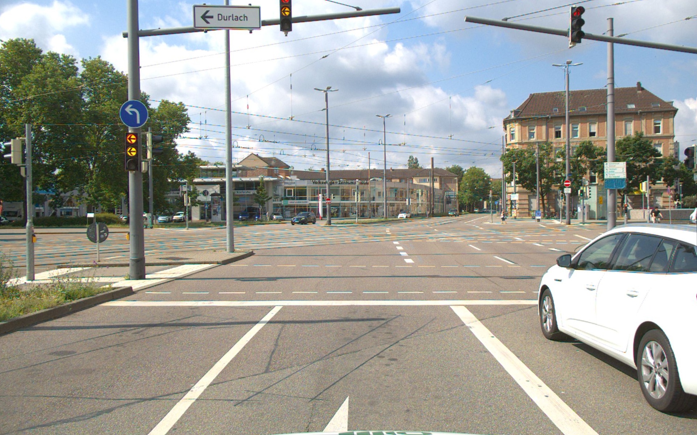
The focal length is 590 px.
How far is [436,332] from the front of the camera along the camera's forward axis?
777cm

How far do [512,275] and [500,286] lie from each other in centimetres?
244

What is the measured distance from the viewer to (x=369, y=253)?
22.4m

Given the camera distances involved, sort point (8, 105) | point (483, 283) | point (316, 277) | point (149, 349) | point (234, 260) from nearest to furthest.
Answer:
point (149, 349) → point (483, 283) → point (316, 277) → point (234, 260) → point (8, 105)

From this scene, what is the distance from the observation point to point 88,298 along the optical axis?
970 cm

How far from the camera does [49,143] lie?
72.4 meters

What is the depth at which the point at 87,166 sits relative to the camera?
75202 mm

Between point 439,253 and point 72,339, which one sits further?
point 439,253

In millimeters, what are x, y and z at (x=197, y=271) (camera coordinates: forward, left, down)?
(15048, 3852, 1322)

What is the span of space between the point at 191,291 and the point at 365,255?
10.8 metres

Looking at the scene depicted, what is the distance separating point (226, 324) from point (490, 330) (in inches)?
141

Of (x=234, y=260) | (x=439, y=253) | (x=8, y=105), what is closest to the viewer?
(x=234, y=260)

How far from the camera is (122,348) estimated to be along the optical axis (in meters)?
6.61

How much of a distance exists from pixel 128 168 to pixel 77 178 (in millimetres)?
6128

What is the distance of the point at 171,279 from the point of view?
13.2 meters

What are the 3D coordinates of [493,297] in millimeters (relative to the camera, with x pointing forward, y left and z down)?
(10936, -2716, 1431)

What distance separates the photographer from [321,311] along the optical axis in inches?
366

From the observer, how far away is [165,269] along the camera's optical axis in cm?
1569

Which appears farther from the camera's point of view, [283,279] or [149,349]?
[283,279]

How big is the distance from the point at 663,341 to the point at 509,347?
7.55 ft

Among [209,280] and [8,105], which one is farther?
[8,105]

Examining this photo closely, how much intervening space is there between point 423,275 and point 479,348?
26.4 feet

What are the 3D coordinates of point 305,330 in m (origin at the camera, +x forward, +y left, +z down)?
(7.81, 0.56, 1.43)
